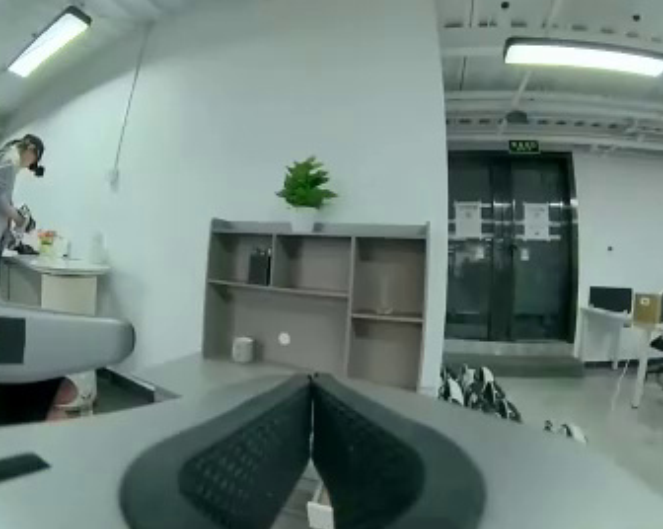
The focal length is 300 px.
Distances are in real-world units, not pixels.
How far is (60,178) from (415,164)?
2.665m

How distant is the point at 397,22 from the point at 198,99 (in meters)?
1.121

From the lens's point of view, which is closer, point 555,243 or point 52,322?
point 52,322

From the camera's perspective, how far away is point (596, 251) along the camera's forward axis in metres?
2.937

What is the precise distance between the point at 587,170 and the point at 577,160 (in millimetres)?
175

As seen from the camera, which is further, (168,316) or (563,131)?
(563,131)

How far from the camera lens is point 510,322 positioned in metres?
3.379

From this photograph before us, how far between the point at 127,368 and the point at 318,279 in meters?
1.336

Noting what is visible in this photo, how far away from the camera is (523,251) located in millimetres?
3336

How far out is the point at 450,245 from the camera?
141.63 inches

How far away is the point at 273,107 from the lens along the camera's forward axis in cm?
126.8

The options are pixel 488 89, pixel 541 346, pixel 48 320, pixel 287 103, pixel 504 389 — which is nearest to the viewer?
pixel 48 320

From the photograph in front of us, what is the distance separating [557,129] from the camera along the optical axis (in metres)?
2.847

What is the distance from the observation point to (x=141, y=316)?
58.83 inches

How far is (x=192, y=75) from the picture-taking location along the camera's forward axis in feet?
4.696

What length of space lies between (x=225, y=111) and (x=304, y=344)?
1.198 m

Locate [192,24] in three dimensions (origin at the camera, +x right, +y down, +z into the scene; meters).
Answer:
(-0.912, -1.557, 1.466)

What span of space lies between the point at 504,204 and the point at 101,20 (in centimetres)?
454.8

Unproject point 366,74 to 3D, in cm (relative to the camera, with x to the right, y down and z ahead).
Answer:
(15.9, -83.0, 114.3)

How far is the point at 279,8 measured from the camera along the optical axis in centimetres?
128.0

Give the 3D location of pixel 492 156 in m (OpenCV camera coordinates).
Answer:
(2.096, -1.350, 3.434)

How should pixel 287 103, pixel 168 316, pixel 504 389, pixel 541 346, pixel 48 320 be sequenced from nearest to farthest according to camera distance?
pixel 48 320, pixel 287 103, pixel 168 316, pixel 504 389, pixel 541 346

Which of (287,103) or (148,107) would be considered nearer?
(287,103)
